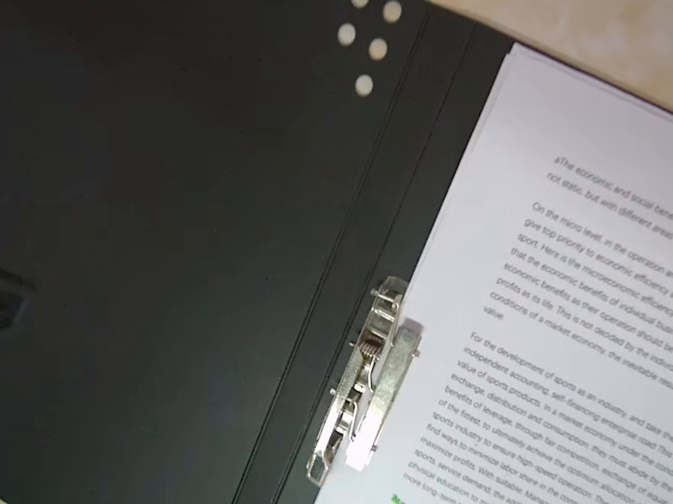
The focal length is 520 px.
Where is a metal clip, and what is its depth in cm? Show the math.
Position in the image: (385, 348)
Opposite edges: (342, 375), (396, 397)
Apparent size = sqrt((396 - 342)^2 + (397 - 375)^2) = 58 px
Real size ≈ 2.7 cm
Distance from the camera = focal length * real size / apparent size = 520 * 2.7 / 58 = 24.2 cm
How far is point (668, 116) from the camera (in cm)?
20.9
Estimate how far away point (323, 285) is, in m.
0.245
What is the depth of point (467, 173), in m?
0.224
